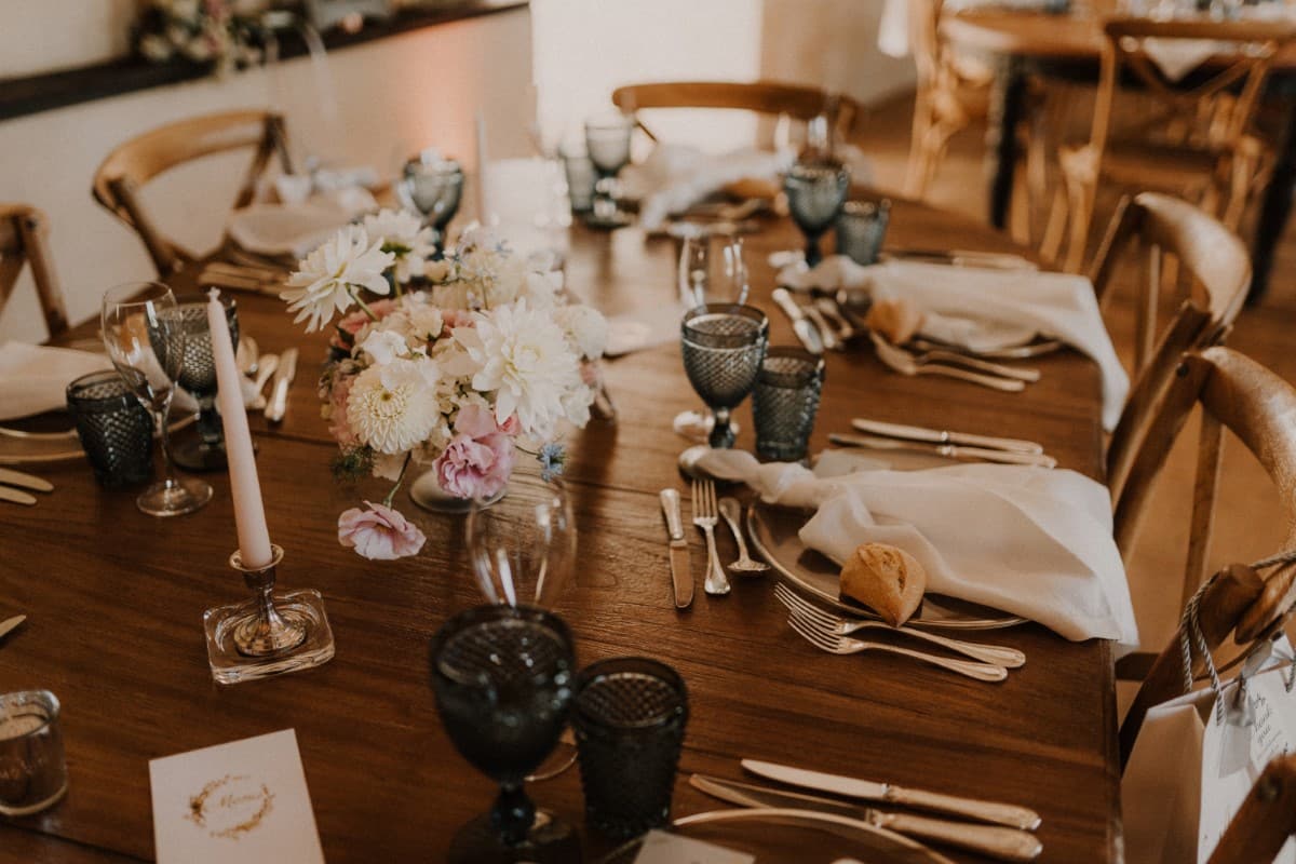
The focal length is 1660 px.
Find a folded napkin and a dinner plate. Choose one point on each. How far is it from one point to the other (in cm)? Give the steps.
Folded napkin: pixel (970, 535), depth ≈ 142.4 cm
Dinner plate: pixel (824, 576), depth ≈ 141.3 cm
Offset across the image ≈ 13.0 cm
Depth offset = 142.4 - 141.3 = 1.1 cm
Straight-line distance = √(offset across the image² + depth offset²) = √(13.0² + 1.1²) = 13.0 cm
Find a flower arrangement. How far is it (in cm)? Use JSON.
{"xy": [441, 363], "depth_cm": 139.1}
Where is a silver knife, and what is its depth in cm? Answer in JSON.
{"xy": [899, 796], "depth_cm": 118.1}
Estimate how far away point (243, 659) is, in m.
1.31
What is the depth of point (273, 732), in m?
1.25
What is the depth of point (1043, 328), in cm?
186.8
